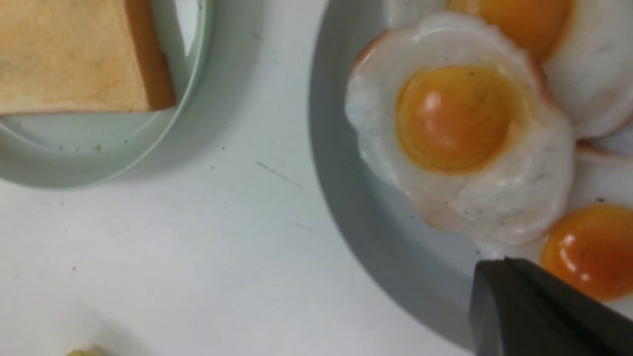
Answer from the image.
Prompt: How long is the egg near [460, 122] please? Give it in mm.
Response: 94

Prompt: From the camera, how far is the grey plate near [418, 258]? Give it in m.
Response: 0.187

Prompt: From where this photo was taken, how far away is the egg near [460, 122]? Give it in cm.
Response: 15.3

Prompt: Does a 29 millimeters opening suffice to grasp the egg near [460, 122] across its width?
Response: no

